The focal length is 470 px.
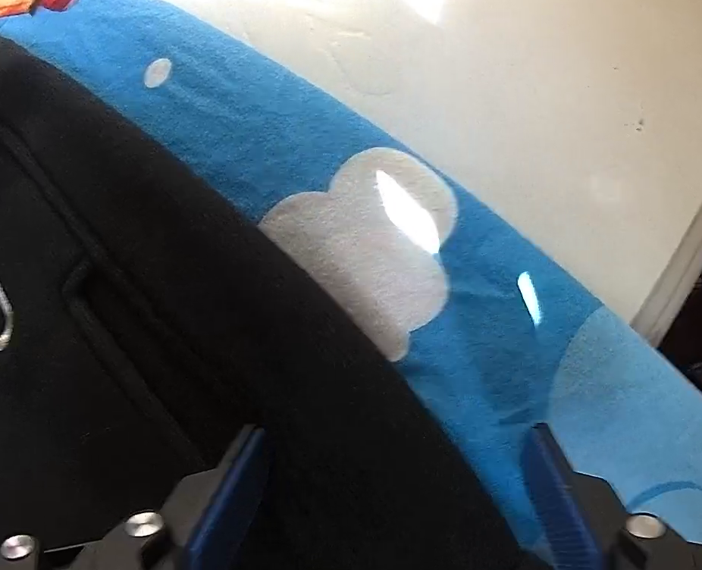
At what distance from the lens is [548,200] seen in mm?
154

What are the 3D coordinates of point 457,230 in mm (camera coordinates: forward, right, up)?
(125, 29, 15)

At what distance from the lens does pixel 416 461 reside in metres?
0.098

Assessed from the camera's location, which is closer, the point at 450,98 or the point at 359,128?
the point at 359,128

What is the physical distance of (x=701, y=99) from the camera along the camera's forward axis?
0.512 ft

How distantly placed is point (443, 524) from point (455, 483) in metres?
0.010

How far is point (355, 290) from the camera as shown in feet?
0.415

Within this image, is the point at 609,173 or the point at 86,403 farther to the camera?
the point at 609,173

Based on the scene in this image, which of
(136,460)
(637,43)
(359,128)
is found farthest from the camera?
(637,43)

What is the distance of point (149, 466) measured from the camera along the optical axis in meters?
0.107

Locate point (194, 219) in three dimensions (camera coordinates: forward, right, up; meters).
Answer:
(0.118, -0.041, 0.018)

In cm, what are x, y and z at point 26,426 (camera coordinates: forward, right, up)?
(11.6, -10.3, -4.1)

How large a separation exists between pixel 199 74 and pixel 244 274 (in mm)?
82

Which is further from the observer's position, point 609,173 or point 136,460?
point 609,173

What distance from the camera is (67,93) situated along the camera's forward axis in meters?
0.132

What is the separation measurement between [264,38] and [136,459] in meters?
0.164

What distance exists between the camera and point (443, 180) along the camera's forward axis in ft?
0.420

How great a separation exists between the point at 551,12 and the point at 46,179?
0.695 feet

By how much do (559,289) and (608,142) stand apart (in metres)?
0.080

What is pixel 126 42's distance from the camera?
155mm

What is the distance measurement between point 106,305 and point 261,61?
92mm

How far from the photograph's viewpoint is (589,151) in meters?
0.156

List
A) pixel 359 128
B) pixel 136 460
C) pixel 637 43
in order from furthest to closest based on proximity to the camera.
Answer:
pixel 637 43 → pixel 359 128 → pixel 136 460
